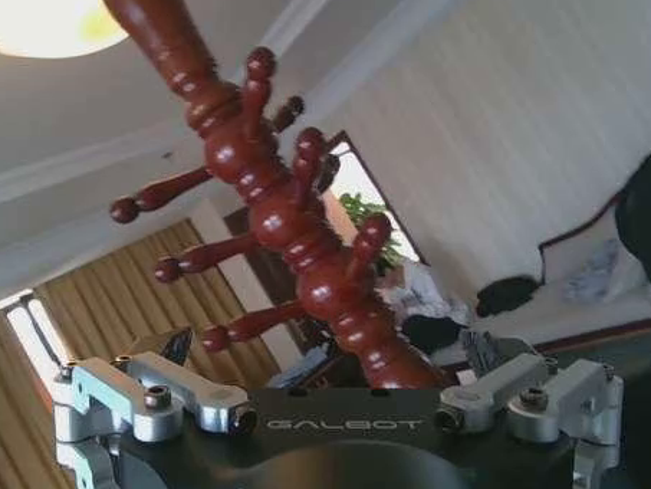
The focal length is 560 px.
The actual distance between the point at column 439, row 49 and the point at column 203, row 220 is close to 8.1 feet.
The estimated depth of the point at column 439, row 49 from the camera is 12.2 feet.
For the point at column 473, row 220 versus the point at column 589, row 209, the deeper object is the point at column 473, row 220.
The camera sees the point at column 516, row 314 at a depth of 11.8 feet.
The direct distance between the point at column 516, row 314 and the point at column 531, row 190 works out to 2.6 feet.
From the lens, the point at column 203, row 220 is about 16.2 feet away.
